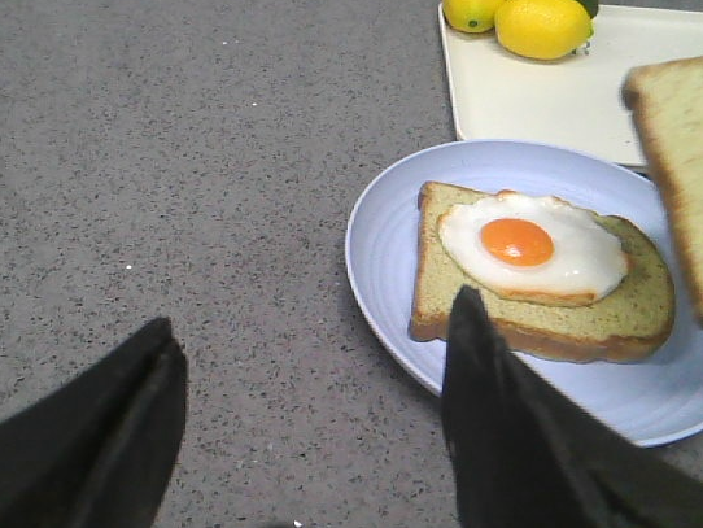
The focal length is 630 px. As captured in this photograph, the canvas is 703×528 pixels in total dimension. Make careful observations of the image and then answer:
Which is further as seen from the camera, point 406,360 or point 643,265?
point 643,265

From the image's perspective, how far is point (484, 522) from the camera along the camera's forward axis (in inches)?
3.92

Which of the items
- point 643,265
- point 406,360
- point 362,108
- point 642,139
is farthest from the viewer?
point 362,108

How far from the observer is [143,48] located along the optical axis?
55.2 cm

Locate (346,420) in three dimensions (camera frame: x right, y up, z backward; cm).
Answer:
(-0.2, -7.7, -31.9)

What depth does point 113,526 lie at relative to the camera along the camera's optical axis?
84mm

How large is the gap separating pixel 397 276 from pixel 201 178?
0.159 m

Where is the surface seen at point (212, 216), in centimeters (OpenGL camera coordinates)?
(-9.1, 3.1, -41.1)

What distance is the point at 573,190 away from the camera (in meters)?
0.435

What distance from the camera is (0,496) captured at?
2.48 inches

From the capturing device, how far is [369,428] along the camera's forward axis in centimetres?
31.7

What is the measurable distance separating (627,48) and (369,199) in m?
0.371

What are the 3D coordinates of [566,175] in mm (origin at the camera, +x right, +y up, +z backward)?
(146, 60, -437)

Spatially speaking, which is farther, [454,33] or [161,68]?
[454,33]

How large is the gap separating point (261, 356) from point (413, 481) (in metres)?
0.099

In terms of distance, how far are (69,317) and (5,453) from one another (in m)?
0.302

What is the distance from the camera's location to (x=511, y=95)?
0.538 m

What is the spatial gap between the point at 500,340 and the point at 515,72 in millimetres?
510

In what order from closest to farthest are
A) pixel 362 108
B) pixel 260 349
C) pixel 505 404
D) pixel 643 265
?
pixel 505 404
pixel 260 349
pixel 643 265
pixel 362 108

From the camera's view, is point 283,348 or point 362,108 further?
point 362,108

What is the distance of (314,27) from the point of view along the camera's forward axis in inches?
23.71

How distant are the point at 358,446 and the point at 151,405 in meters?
0.229

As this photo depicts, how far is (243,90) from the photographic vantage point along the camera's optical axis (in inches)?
20.35
